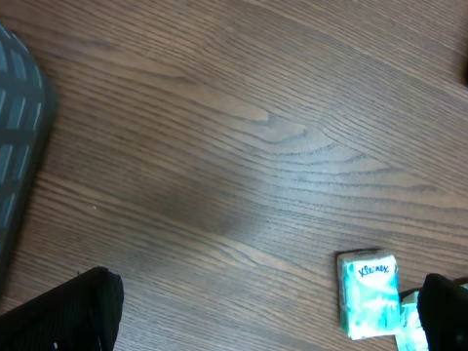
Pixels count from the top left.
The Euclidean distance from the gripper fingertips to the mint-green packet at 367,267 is two hundred sixteen millimetres.
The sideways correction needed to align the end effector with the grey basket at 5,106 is one hundred fifty-five millimetres left.
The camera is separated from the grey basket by one hundred eighty-five millimetres.
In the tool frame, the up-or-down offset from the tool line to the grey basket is twenty-eight millimetres up.
